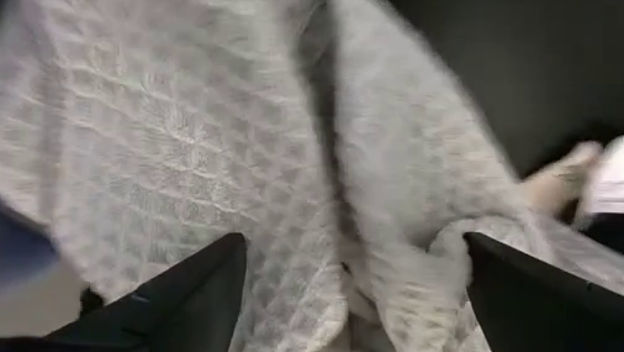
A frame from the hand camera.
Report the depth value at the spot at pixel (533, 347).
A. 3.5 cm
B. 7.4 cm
B
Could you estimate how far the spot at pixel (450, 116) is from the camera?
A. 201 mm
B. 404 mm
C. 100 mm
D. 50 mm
C
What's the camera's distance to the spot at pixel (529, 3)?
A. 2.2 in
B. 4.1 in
B
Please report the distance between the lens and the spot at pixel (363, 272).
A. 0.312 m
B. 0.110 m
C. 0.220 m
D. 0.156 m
B
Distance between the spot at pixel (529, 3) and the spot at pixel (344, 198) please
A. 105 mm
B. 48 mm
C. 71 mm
C
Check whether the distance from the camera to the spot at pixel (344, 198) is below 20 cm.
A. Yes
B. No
A
